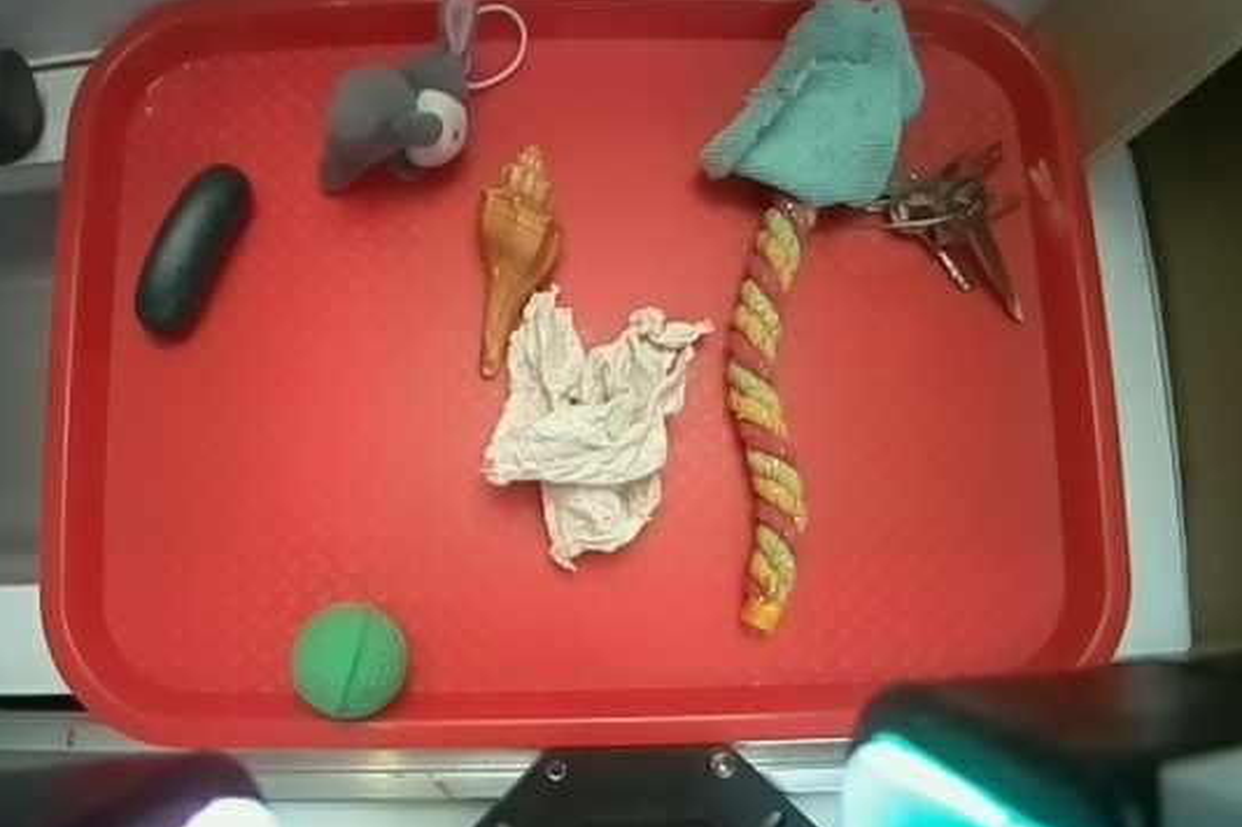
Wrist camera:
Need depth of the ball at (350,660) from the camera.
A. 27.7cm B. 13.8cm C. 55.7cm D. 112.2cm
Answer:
A
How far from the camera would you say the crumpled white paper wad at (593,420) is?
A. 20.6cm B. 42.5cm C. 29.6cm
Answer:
C
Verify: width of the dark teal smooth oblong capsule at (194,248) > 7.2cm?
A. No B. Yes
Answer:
A
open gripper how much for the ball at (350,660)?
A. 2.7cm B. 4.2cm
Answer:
B
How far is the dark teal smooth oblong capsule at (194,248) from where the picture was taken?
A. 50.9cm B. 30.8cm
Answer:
B
